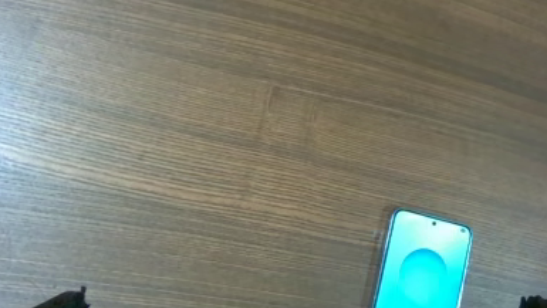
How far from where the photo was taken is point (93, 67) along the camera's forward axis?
33.2 centimetres

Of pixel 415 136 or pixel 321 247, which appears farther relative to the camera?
pixel 415 136

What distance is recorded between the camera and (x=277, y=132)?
348 millimetres

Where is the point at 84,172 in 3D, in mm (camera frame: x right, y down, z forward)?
(-126, 13, 322)

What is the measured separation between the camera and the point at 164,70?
1.114 ft

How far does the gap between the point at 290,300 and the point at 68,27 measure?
0.813 feet

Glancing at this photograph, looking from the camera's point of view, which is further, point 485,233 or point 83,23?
point 485,233

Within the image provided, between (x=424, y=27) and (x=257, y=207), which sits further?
(x=424, y=27)

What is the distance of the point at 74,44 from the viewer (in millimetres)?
331

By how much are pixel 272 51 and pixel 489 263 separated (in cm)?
24.7

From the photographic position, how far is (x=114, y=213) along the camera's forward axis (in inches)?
12.69

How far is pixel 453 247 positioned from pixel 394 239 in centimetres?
5.1

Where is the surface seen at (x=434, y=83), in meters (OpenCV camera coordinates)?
(0.135, -0.060, 0.376)

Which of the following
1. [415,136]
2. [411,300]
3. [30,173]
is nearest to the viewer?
[30,173]

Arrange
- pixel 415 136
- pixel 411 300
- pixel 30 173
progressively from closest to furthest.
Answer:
pixel 30 173, pixel 411 300, pixel 415 136

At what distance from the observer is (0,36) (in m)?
0.32

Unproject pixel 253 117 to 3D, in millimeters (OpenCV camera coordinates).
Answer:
(-14, -27, 347)

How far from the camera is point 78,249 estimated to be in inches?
12.44

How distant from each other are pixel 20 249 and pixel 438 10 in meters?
0.36

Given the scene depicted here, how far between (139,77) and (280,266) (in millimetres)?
169

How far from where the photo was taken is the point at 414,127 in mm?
368

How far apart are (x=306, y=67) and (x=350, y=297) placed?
0.588 feet

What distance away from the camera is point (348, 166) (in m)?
0.35
